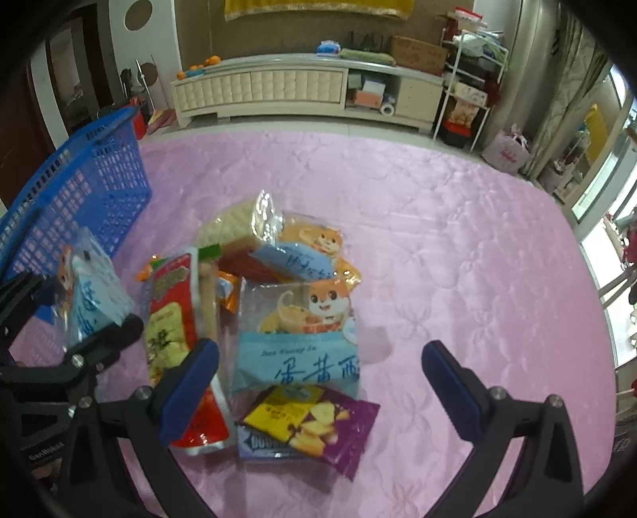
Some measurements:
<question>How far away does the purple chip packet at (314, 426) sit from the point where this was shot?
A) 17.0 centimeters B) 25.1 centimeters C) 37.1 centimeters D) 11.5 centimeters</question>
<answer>D</answer>
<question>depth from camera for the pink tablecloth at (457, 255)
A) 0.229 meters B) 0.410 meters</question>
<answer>A</answer>
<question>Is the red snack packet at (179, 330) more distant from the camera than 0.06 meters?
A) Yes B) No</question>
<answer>A</answer>
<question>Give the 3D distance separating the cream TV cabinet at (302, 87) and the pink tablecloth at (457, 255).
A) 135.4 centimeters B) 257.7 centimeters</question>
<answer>A</answer>
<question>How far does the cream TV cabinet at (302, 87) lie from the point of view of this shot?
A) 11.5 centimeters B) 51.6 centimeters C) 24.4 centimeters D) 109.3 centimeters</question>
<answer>D</answer>
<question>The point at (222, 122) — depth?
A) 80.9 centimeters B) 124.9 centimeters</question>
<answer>B</answer>
